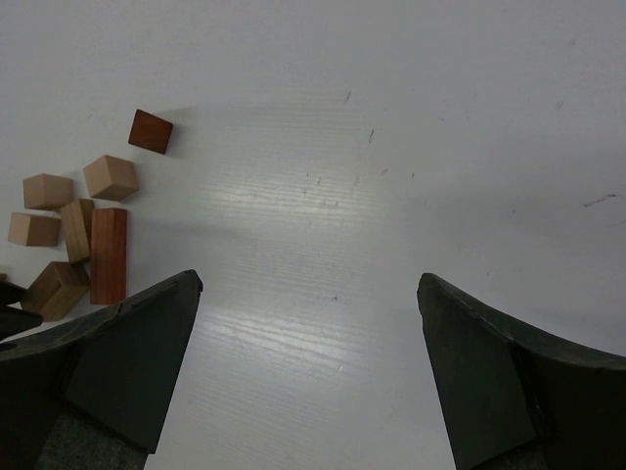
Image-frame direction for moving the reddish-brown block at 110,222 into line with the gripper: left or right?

right

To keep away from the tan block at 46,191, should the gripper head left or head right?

right

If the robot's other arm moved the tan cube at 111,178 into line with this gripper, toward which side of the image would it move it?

right

